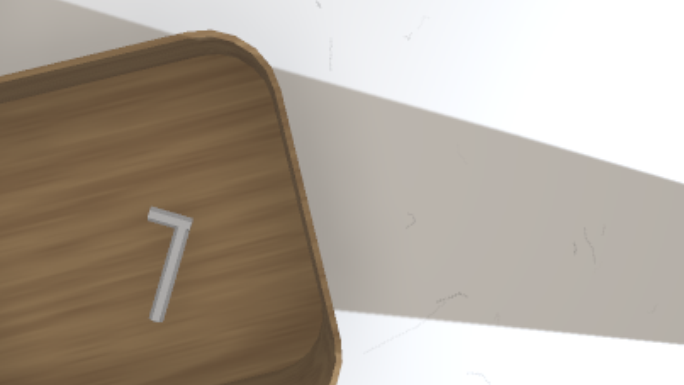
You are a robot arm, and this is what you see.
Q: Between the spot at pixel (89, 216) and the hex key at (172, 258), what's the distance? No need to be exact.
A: 4 centimetres
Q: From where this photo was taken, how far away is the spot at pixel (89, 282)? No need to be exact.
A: 38 centimetres
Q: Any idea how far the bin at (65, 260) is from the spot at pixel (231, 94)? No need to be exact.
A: 10 centimetres
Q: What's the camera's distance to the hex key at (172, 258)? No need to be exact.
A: 38 centimetres
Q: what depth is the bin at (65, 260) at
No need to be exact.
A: 38 centimetres
